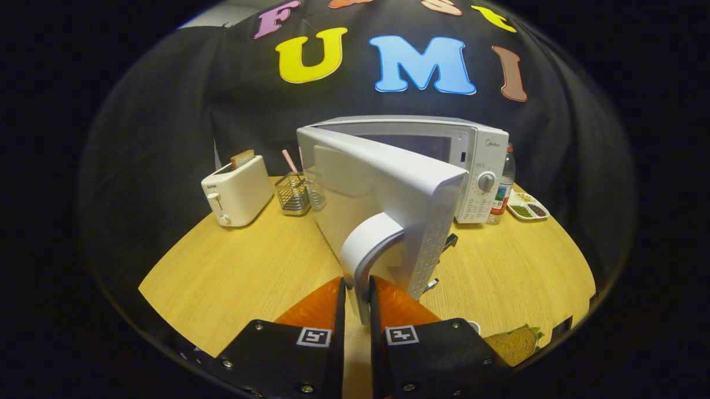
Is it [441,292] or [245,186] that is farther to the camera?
[245,186]

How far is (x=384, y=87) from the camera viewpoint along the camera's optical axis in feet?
1.772

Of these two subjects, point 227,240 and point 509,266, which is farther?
point 227,240

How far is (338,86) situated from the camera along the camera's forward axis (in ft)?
1.854

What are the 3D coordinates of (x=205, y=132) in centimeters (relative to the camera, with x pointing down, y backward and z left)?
(-37.3, -64.9, 71.3)

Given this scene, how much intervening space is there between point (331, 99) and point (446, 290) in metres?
0.712

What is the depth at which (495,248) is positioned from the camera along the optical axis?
0.949 feet

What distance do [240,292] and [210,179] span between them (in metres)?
0.313

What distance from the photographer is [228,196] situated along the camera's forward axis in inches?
15.53

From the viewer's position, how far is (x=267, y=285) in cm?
28.4

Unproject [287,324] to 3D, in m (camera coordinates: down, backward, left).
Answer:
(0.069, -0.069, 0.033)

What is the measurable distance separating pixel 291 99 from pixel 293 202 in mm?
478

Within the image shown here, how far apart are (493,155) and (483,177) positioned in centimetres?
5.3

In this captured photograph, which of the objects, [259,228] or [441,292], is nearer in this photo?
[441,292]

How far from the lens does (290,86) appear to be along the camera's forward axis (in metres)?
0.579

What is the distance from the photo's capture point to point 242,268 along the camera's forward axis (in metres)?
0.321

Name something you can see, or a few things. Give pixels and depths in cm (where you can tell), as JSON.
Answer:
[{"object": "sandwich", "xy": [513, 343]}, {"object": "wooden table", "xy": [241, 277], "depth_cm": 29.8}, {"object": "curved door handle", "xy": [370, 243]}]

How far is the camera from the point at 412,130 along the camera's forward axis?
0.990 ft
